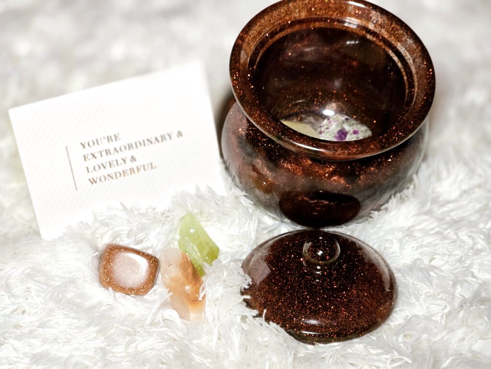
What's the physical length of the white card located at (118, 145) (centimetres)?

8.8

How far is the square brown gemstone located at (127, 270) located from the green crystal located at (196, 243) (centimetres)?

3.0

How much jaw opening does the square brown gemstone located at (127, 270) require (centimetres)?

2.4

